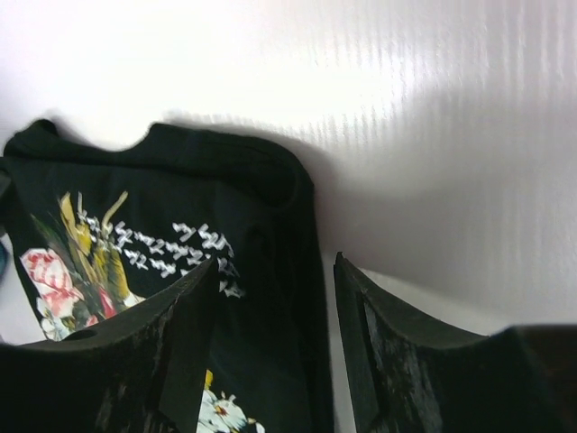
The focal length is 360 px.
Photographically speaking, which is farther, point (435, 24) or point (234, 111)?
point (234, 111)

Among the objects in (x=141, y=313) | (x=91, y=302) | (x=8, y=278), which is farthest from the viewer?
(x=8, y=278)

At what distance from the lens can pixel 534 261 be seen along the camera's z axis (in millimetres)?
112

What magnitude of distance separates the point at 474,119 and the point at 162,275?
14.3 centimetres

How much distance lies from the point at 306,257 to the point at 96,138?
161 millimetres

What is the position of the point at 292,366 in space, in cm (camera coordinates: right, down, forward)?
(0.1, 6.5, 15.4)

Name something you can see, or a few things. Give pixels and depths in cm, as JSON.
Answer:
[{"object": "black t-shirt", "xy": [180, 198], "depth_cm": 15.6}]

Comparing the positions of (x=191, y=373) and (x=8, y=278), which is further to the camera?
(x=8, y=278)

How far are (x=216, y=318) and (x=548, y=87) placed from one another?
0.468 feet

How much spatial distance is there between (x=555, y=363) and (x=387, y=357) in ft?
0.127

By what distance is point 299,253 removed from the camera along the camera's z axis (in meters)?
0.148

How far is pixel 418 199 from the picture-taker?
12.6 cm

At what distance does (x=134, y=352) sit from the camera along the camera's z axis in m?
0.068

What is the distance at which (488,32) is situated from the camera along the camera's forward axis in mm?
97

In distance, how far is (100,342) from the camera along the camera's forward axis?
0.065m

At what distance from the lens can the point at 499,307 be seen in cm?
12.4

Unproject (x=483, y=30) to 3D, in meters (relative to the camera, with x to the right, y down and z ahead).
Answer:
(0.054, -0.052, 0.097)

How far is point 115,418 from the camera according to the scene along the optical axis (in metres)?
0.065
